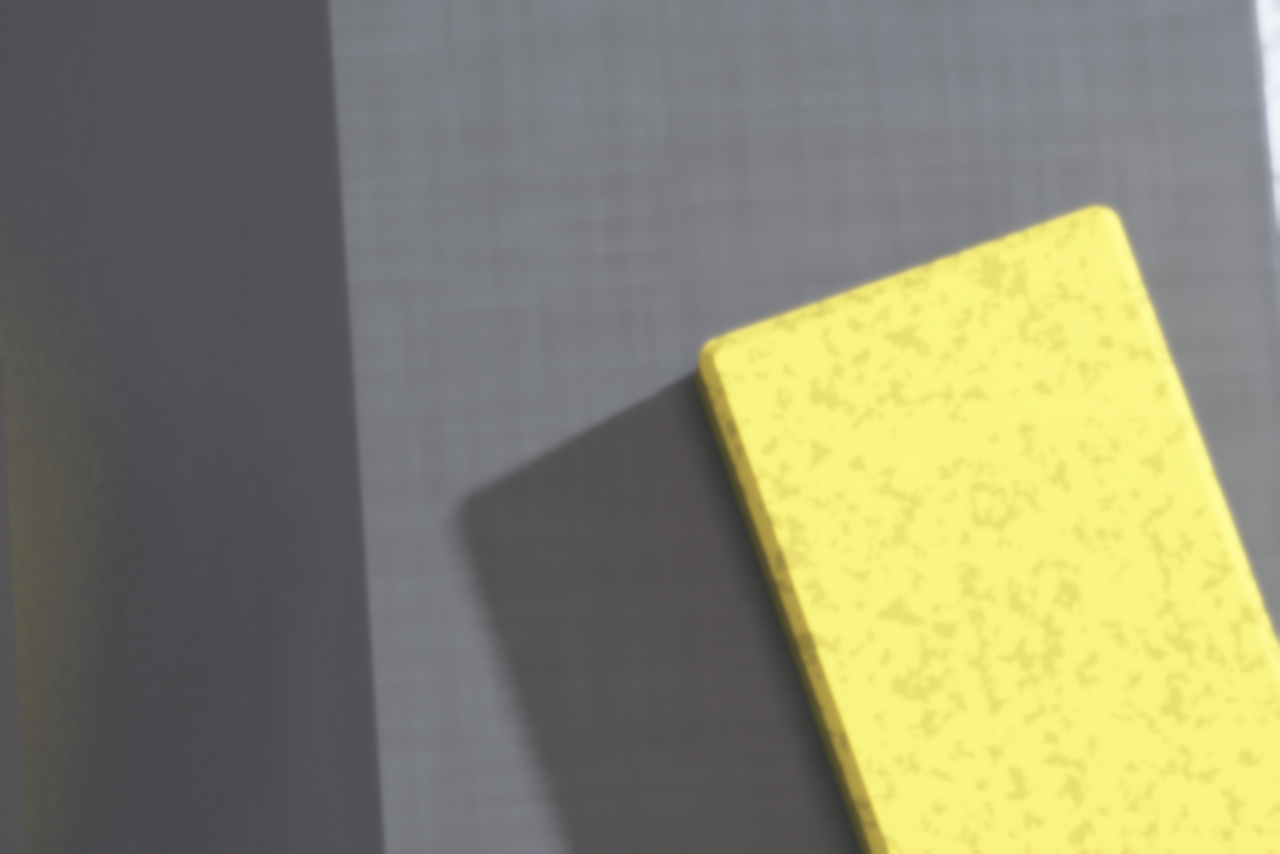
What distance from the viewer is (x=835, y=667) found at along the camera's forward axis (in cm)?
26.8

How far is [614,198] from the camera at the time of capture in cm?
30.4

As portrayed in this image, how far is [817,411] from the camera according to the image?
10.67 inches

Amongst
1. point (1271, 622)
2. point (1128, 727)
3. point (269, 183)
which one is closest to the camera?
point (269, 183)

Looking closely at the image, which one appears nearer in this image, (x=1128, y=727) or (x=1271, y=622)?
(x=1128, y=727)

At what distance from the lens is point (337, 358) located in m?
0.28

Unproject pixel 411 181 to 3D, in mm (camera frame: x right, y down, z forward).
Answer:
(-33, -36, 304)

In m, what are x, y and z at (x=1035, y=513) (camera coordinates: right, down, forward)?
(0.051, 0.011, 0.270)

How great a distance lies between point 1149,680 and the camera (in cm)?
26.8

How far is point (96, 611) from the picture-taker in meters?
0.15

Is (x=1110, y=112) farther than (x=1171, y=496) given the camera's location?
Yes

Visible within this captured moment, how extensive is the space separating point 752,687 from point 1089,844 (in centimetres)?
5.4

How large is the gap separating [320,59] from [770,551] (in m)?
0.09

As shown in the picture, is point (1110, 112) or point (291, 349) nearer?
point (291, 349)

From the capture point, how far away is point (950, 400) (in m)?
0.27

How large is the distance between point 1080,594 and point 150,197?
0.14 meters

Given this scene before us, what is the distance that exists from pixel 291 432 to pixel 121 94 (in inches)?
3.05

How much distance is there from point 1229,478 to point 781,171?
3.07 inches

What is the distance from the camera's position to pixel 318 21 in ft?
0.96

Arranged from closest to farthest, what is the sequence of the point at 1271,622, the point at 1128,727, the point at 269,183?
1. the point at 269,183
2. the point at 1128,727
3. the point at 1271,622

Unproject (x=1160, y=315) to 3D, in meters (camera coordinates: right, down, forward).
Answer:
(0.075, -0.016, 0.302)

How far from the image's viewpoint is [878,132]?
0.30 metres

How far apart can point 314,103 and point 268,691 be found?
98mm
